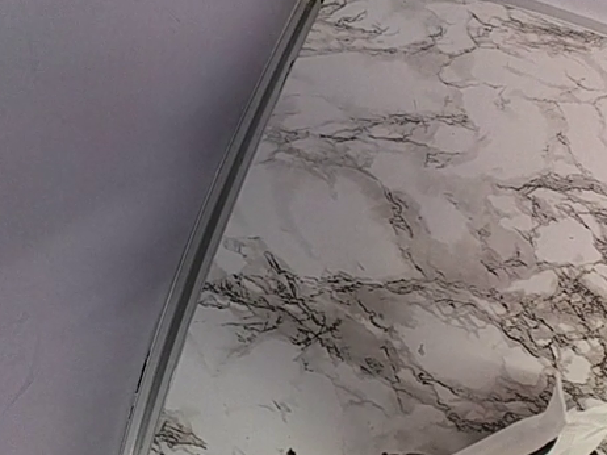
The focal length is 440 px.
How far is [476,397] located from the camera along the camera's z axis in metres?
0.280

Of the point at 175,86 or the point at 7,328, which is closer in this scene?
the point at 7,328

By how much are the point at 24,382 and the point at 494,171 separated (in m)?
0.374

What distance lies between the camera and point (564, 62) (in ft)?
1.165

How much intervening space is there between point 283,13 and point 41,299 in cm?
37.3

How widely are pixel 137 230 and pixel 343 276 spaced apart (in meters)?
0.160

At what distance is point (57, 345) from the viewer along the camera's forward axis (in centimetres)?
26.0

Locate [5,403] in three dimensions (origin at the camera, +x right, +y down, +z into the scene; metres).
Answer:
(-0.187, 0.105, 0.219)

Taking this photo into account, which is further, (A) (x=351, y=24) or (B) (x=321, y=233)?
(A) (x=351, y=24)

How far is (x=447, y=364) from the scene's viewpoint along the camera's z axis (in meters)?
0.291

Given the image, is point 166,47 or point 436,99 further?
point 436,99

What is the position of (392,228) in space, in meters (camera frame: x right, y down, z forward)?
(0.067, 0.000, 0.331)

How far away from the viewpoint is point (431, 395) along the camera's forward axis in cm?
28.6

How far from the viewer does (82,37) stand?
22.0 cm

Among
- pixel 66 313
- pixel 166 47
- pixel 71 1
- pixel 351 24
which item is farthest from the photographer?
pixel 351 24

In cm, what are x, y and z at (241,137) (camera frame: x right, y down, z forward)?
(-5.8, -8.3, 40.2)

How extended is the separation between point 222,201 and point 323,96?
0.127 meters

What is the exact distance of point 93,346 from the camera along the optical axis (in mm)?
296

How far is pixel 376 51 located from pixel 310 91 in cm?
7.4

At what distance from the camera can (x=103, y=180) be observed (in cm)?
27.4

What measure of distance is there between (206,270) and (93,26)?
202 mm

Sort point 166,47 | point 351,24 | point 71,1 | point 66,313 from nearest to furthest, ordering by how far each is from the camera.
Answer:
point 71,1
point 66,313
point 166,47
point 351,24

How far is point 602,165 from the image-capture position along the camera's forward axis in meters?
0.317
